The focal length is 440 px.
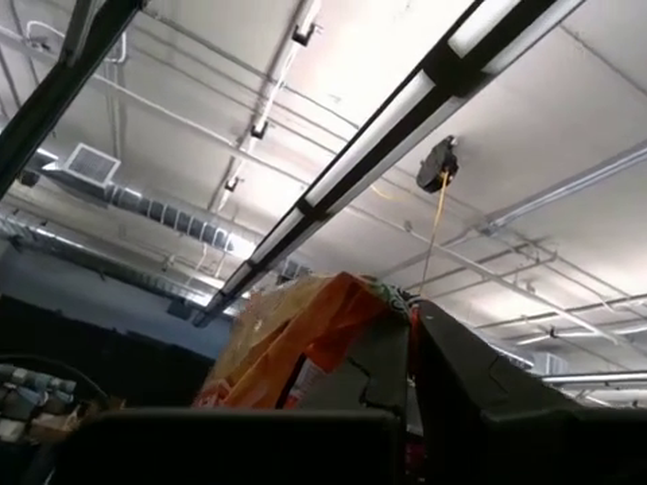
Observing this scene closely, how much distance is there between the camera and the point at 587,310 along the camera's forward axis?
3926 mm

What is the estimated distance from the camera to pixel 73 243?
16.349 feet

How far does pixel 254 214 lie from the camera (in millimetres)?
4040

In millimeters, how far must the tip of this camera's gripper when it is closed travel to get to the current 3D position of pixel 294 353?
28

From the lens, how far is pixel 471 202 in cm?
316.5

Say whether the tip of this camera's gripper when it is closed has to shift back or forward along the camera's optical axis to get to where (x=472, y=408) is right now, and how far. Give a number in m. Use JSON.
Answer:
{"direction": "back", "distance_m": 0.050}

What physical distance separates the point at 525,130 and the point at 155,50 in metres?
2.29

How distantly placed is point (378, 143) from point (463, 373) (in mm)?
1637

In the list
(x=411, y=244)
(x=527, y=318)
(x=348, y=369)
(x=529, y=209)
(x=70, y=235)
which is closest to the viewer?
(x=348, y=369)

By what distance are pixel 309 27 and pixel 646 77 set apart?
1.67 metres

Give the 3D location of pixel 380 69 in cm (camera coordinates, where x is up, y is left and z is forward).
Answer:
(92.0, -30.8, 229.8)

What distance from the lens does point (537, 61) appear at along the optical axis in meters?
2.08

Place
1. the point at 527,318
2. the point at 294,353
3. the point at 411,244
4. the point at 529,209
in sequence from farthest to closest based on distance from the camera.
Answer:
the point at 527,318 → the point at 411,244 → the point at 529,209 → the point at 294,353

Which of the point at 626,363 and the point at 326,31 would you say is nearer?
the point at 326,31

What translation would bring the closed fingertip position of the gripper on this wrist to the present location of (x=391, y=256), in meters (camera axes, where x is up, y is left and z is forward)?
(-0.116, -0.637, 4.018)

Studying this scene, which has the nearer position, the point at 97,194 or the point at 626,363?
the point at 97,194

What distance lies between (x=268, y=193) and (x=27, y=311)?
3.00m

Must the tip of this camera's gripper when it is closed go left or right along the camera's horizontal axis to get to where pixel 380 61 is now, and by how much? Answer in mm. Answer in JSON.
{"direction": "right", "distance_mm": 283}

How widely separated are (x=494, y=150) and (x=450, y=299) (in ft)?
7.43

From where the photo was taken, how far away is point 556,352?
488.0 centimetres

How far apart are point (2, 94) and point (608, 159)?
4200mm

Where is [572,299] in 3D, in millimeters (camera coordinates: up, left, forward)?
(-537, -2329, 3878)

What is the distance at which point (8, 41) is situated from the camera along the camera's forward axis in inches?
111.30

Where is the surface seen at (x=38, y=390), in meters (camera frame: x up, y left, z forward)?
(-0.785, 1.508, 2.429)

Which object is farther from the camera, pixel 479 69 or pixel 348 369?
pixel 479 69

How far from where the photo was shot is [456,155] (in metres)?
2.80

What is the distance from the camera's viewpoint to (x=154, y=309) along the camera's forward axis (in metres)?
5.21
